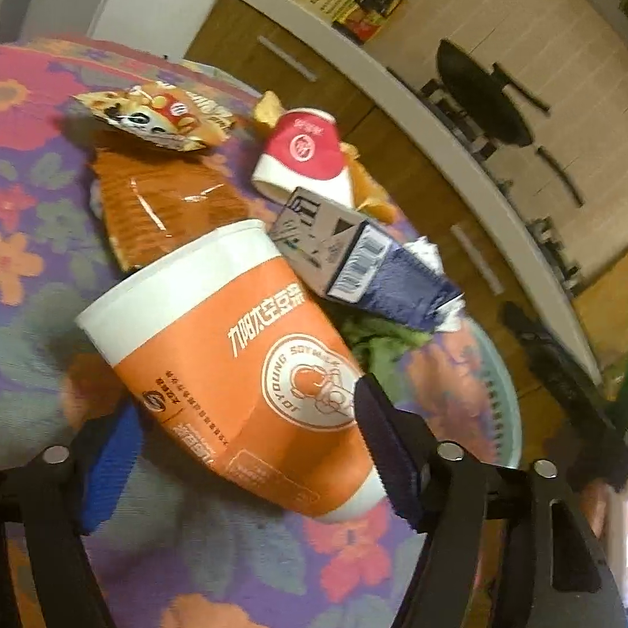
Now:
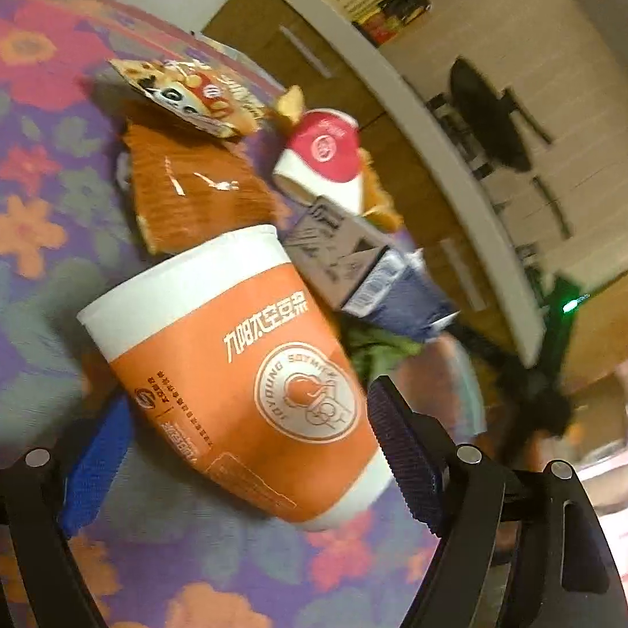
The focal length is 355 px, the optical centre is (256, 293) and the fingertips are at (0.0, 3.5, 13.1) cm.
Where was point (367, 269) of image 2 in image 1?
[347, 249]
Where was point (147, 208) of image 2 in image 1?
[117, 228]
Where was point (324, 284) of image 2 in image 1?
[308, 272]
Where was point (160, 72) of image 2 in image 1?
[125, 99]
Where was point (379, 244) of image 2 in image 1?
[356, 222]
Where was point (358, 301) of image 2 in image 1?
[345, 285]
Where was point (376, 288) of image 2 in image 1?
[361, 269]
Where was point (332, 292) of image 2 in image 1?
[316, 279]
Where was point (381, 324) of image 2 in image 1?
[378, 311]
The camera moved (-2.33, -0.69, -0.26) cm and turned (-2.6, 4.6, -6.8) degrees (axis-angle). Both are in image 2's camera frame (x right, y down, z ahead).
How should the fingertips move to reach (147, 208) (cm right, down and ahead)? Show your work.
Match in image 1: (117, 228)
Lens distortion: too large to triangulate
Depth ≈ 15.0 cm
Right of the camera ≈ -4.8 cm
Down from the camera ≈ -3.8 cm
Offset = (right, down, depth) − fingertips = (-4.8, -3.8, 15.0) − (0.0, 3.5, 13.1) = (-4.8, -7.3, 1.9) cm
Would closing now pinch that exact spot? no
